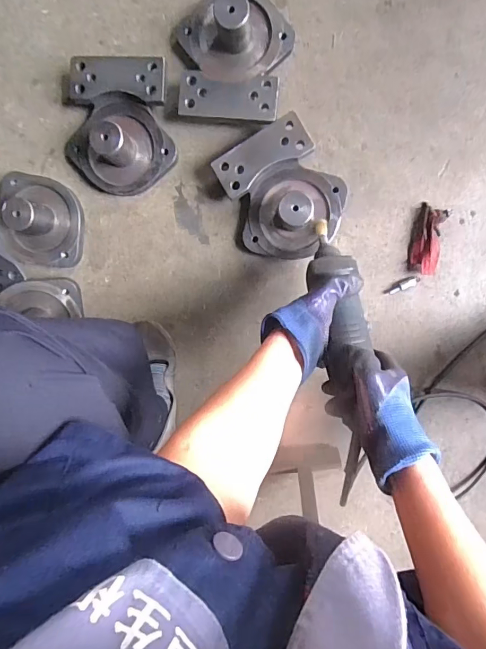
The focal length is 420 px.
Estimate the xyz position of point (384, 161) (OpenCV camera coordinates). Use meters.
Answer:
(0.216, -0.249, 0.642)

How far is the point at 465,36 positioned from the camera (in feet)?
2.024

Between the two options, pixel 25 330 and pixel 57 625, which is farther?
pixel 25 330

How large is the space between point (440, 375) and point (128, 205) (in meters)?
0.565

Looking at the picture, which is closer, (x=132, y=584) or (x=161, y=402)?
(x=132, y=584)

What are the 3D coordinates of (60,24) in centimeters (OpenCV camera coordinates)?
(-28.8, -47.3, 66.2)

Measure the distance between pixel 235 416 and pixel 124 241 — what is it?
43.4cm

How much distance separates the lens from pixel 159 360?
2.144 ft

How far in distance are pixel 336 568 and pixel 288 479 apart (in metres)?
0.527

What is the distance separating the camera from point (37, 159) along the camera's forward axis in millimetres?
681

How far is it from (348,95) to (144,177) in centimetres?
33.7

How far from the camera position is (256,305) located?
684 mm

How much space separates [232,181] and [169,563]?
1.778 ft

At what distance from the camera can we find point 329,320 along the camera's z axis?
0.490 metres

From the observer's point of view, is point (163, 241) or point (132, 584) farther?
point (163, 241)

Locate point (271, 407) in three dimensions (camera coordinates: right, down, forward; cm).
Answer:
(2.7, 7.9, 39.7)

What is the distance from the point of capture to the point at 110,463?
0.253 meters

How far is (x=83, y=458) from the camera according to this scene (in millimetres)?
249

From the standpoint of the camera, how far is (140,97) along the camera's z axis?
2.033 feet

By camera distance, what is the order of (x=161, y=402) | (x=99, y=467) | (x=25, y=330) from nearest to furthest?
(x=99, y=467) → (x=25, y=330) → (x=161, y=402)

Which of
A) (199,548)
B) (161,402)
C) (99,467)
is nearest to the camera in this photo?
(199,548)

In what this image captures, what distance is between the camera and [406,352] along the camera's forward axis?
2.152 feet

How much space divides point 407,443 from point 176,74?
0.607 m
